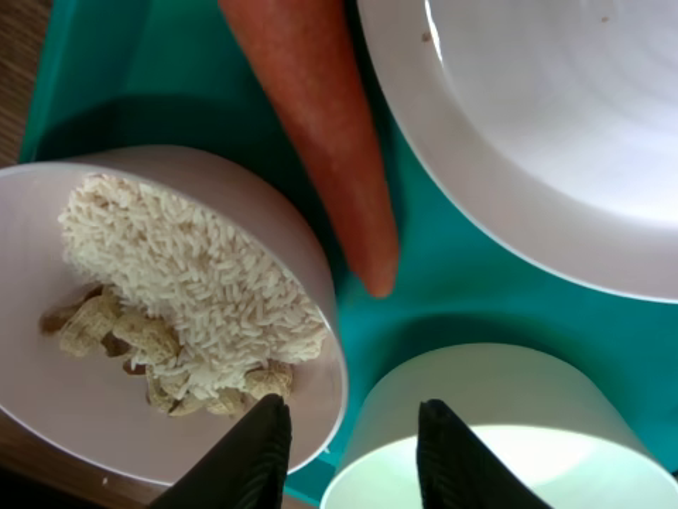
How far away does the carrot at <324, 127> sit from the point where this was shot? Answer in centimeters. 11.2 cm
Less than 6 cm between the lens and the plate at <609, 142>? Nope
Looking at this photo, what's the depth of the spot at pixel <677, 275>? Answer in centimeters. 12.6 cm
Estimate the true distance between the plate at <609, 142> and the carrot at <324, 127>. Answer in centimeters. 7.8 cm
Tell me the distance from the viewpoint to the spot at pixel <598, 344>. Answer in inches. 6.4 in
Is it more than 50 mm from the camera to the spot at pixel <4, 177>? Yep
